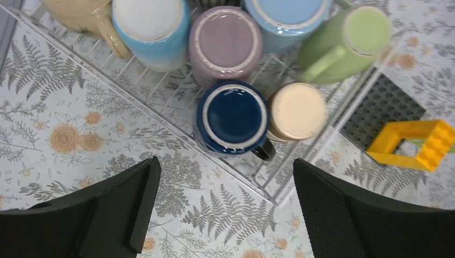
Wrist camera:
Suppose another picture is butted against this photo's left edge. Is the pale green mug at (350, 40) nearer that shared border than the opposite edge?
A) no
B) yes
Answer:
A
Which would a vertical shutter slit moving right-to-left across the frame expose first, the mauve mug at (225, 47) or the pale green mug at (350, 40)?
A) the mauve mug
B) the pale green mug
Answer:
B
